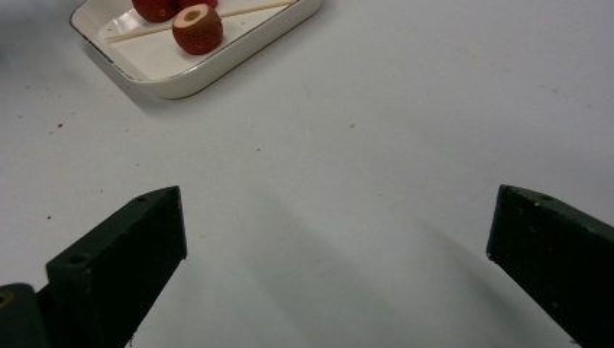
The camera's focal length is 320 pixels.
[INFO] camera depth of the tray at x=239, y=44: 7.0 in
[INFO] 3D distance between the tray at x=239, y=44 and the spot at x=556, y=44: 6.8 in
[INFO] estimated depth of the spot at x=551, y=179: 4.8 in
[INFO] shallower of the spot at x=286, y=167 and the spot at x=333, y=237: the spot at x=333, y=237
[INFO] the spot at x=387, y=173 camera range: 5.3 in
[INFO] 3D dist the spot at x=551, y=179 to the spot at x=286, y=167: 4.3 in
[INFO] which farther the spot at x=326, y=203 or the spot at x=22, y=70: the spot at x=22, y=70
[INFO] the spot at x=556, y=44 camera range: 6.5 in
